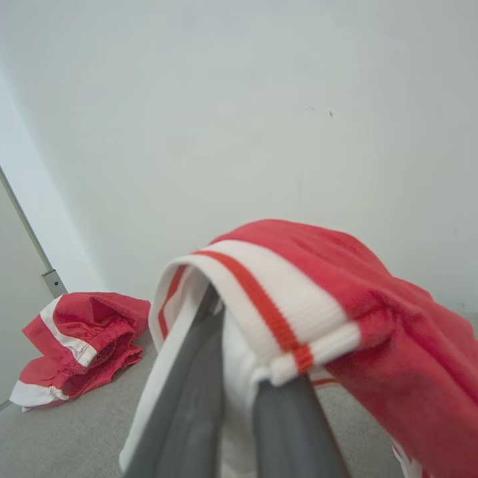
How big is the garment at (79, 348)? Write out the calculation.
Physical size ≈ 13.4 cm
Opposite edges: (72, 397), (89, 293)
Size in the image = √((89 - 72)² + (397 - 293)²) = 105 px
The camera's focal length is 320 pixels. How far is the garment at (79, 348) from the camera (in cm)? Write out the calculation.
Depth = focal length × physical size / size in the image = 320 × 13.4 / 105 = 40.8 cm
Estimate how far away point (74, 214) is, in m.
1.070
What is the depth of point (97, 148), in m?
0.859
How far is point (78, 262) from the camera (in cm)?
116.7
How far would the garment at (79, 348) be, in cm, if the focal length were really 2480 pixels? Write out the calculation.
Depth = focal length × physical size / size in the image = 2480 × 13.4 / 105 = 316.5 cm
